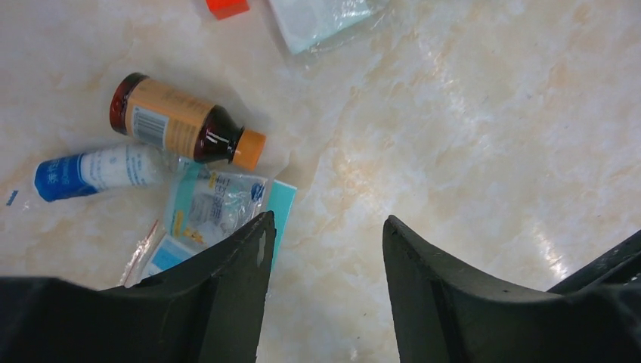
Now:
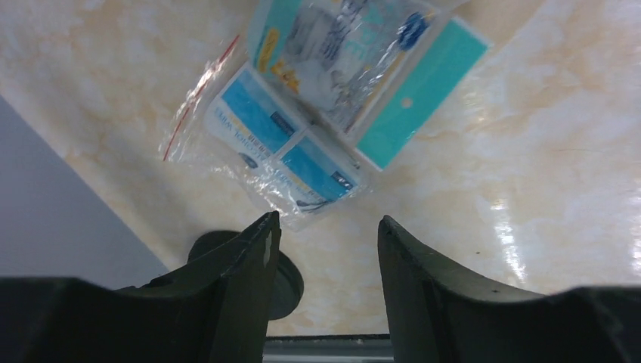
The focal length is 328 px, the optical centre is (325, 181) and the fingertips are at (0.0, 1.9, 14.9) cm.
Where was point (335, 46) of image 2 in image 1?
[218, 210]
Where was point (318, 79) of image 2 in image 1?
[213, 231]
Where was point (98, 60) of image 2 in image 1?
[49, 264]
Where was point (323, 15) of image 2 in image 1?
[207, 196]
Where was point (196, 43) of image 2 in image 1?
[129, 232]
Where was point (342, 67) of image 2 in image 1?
[226, 220]
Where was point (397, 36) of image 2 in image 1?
[250, 196]
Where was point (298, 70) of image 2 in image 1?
[200, 229]
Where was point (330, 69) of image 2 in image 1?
[219, 223]
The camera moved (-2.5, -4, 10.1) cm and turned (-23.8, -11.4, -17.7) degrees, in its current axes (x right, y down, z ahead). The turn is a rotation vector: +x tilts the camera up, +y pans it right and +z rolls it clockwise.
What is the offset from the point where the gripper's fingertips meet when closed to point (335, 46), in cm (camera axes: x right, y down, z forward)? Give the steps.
Match in image 1: (218, 210)
Lens distortion: small, but the point shifts too little to triangulate reliably
Depth by eye ≈ 14.9 cm
Right of the camera = (x - centre x) · depth / focal length = (335 - 325) · 14.9 / 328 = 0.5 cm
Down from the camera = (y - centre y) · depth / focal length = (46 - 181) · 14.9 / 328 = -6.1 cm
Offset = (right, down, depth) - fingertips = (0.5, -6.1, 14.9) - (0.0, 1.9, 14.9) = (0.5, -8.0, 0.0) cm
Between the fingers? no
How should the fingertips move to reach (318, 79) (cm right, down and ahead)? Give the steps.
Match in image 1: (213, 231)
Lens distortion: small
Corrected for the turn = (213, 231) rotated by (23.8, 11.4, 17.7) degrees = (290, 68)
Shift in x = 290 - 318 = -28 px
Pixels from centre = 290 - 325 = -35 px
Depth = (focal length · move right - pixels from centre · move ahead) / shift = (328 · (-2.5) - (-35) · 10.1) / (-28) = (-820 - (-353.5)) / (-28) = -466.5 / (-28) = 16.7 cm
Right of the camera = (x - centre x) · depth / focal length = (318 - 325) · 16.7 / 328 = -0.4 cm
Down from the camera = (y - centre y) · depth / focal length = (79 - 181) · 16.7 / 328 = -5.2 cm
Offset = (right, down, depth) - fingertips = (-0.4, -5.2, 16.7) - (0.0, 1.9, 14.9) = (-0.4, -7.1, 1.8) cm
Between the fingers? no
